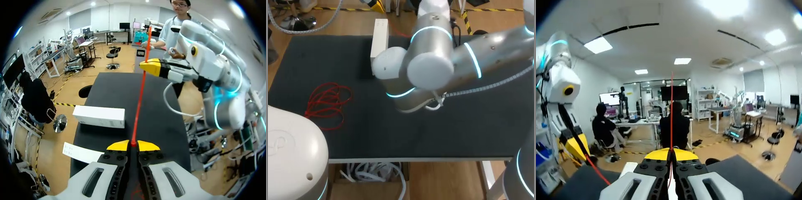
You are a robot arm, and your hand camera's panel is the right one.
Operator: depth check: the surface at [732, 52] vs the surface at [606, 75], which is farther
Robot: the surface at [606, 75]
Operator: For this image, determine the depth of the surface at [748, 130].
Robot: about 170 cm
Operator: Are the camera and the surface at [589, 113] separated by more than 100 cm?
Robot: yes
